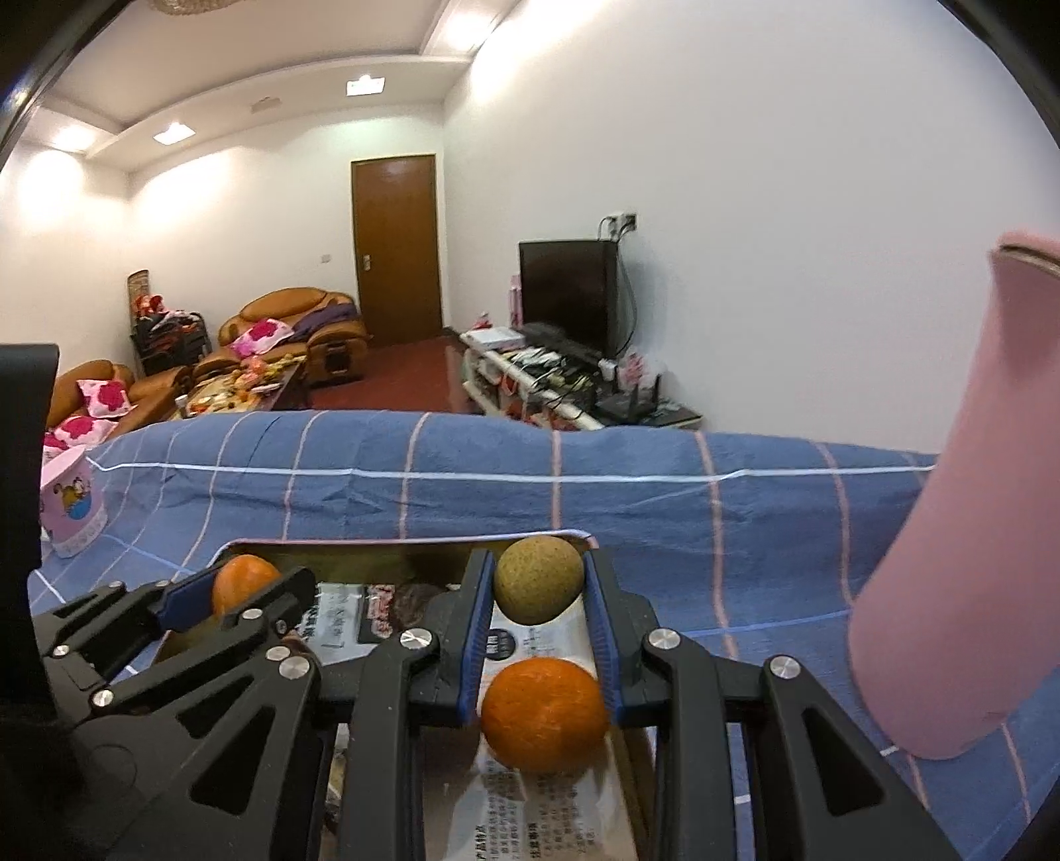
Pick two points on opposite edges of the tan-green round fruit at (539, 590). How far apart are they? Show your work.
True size ~ 2.5 cm
Edge pixels: (539, 536), (539, 624)
Apparent size = 624 - 536 = 88 px
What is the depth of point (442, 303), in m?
4.115
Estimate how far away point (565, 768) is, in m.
0.113
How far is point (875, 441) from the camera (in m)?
0.700
